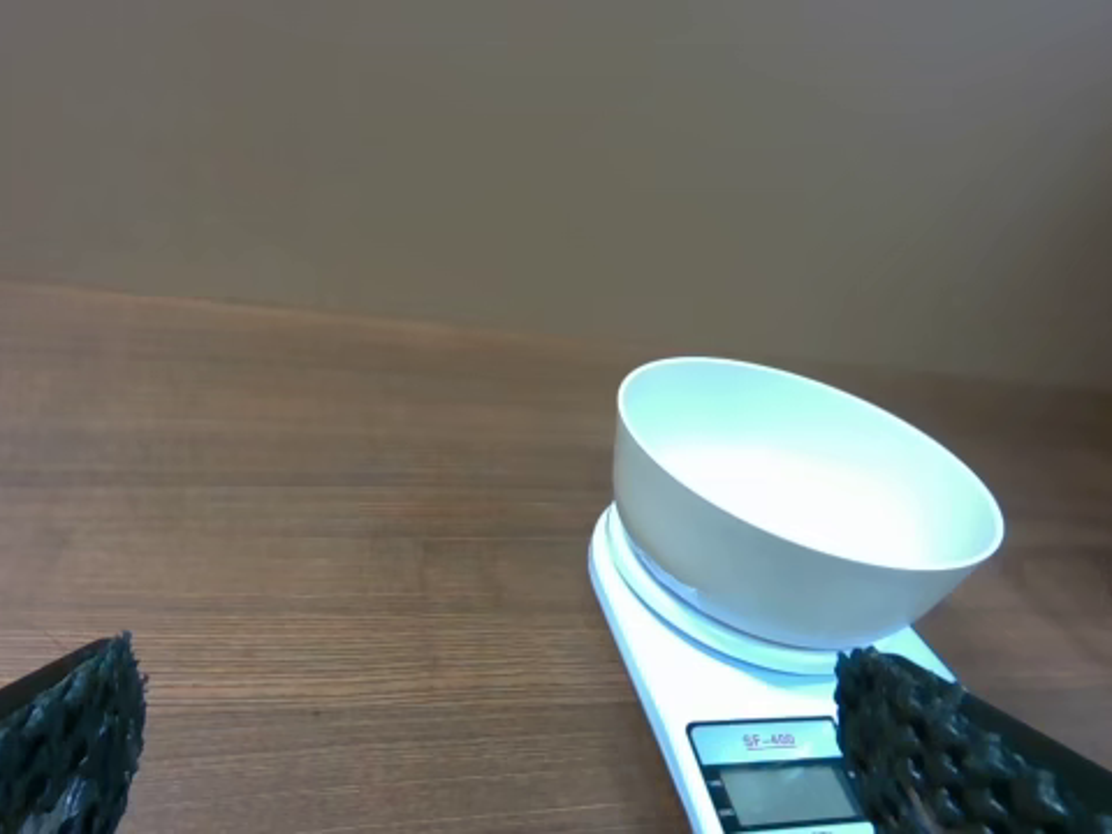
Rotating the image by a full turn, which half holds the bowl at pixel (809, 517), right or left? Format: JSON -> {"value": "right"}
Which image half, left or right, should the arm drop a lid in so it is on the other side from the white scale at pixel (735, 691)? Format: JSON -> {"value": "left"}
